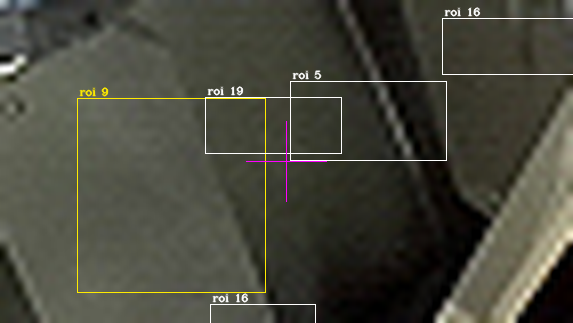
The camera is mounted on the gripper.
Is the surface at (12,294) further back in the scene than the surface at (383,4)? Nope
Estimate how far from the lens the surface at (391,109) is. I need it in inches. About 21.2 inches
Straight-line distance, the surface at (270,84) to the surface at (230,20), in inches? About 1.9 inches
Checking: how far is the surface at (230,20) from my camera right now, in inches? About 18.8 inches
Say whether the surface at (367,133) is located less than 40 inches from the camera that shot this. Yep
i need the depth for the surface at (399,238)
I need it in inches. About 20.7 inches
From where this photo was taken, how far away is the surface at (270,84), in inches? About 19.1 inches
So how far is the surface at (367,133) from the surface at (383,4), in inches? About 3.5 inches
